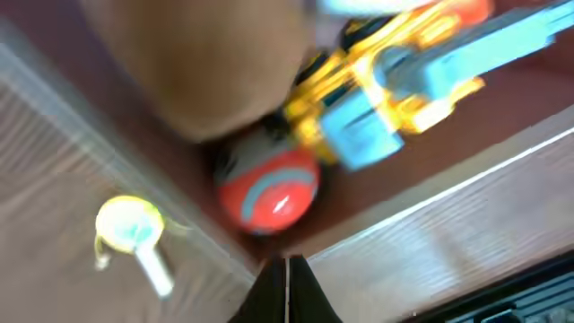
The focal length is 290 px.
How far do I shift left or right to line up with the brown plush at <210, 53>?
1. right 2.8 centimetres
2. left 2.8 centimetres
2. left 2.8 centimetres
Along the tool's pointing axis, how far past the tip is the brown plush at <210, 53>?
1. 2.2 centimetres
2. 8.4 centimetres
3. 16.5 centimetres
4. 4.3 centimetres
4. 4.3 centimetres
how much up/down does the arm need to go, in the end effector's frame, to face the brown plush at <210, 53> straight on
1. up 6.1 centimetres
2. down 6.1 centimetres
1. up 6.1 centimetres
